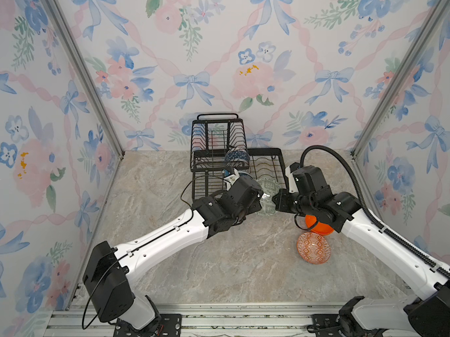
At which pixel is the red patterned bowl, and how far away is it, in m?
(313, 248), 0.904 m
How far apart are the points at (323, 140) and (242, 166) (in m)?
0.580
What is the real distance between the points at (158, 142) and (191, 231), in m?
0.826
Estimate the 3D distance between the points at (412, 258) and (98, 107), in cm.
112.6
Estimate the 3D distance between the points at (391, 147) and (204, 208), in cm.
88.6
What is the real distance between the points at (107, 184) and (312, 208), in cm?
96.3
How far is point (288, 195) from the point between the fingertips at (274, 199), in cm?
10.3
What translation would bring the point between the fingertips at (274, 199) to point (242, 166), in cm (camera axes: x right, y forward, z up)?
-9.9, 4.7, 10.7
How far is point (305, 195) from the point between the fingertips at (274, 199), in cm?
19.5
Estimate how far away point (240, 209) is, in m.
0.581
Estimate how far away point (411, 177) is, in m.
0.902
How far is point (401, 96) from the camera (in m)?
0.947
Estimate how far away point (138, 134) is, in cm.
118.6
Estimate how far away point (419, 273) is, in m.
0.427
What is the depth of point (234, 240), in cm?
93.8
